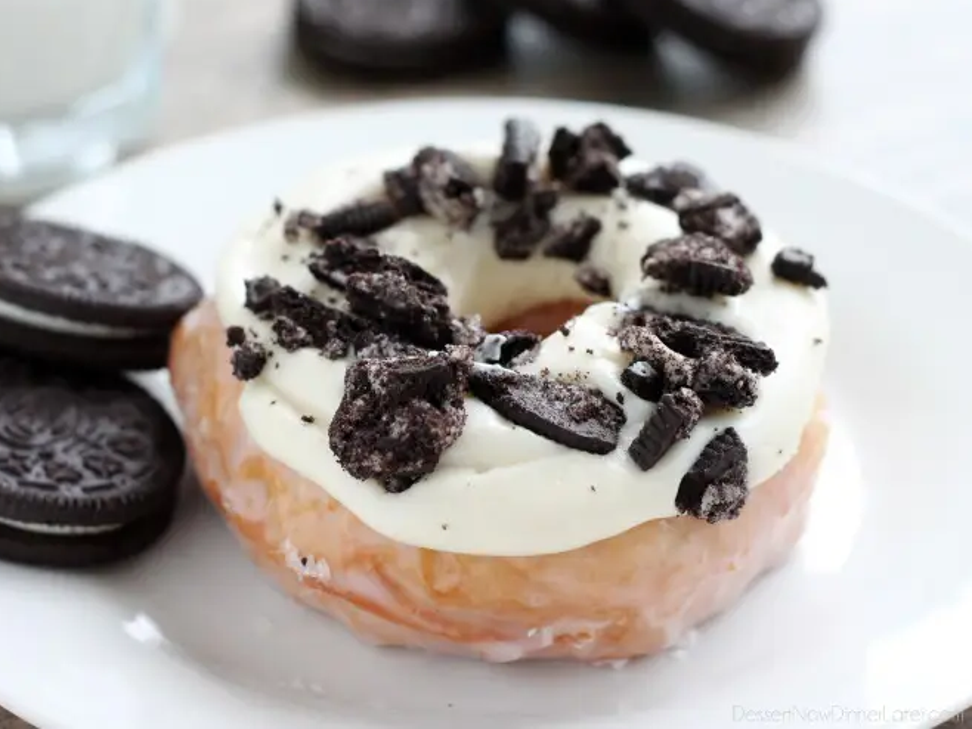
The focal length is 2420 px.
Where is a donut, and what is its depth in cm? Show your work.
Pixel: (510, 397)
Opposite edges: (173, 384), (825, 410)
Size in the image = sqrt((825 - 173)**2 + (410 - 384)**2) = 653 px
Real size ~ 9.7 cm
Distance from the camera = focal length * real size / size in the image = 2420 * 9.7 / 653 = 35.9 cm
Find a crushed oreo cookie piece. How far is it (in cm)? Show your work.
Pixel: (551, 408)
Opposite edges: (469, 378), (619, 433)
Size in the image = sqrt((619 - 469)**2 + (433 - 378)**2) = 160 px
Real size ~ 2.3 cm
Distance from the camera = focal length * real size / size in the image = 2420 * 2.3 / 160 = 34.8 cm
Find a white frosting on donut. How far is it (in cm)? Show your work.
Pixel: (497, 452)
Opposite edges: (226, 323), (816, 394)
Size in the image = sqrt((816 - 226)**2 + (394 - 323)**2) = 594 px
Real size ~ 8.7 cm
Distance from the camera = focal length * real size / size in the image = 2420 * 8.7 / 594 = 35.4 cm
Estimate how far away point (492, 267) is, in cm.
39.3
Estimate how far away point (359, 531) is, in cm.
35.2
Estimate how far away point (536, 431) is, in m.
0.345
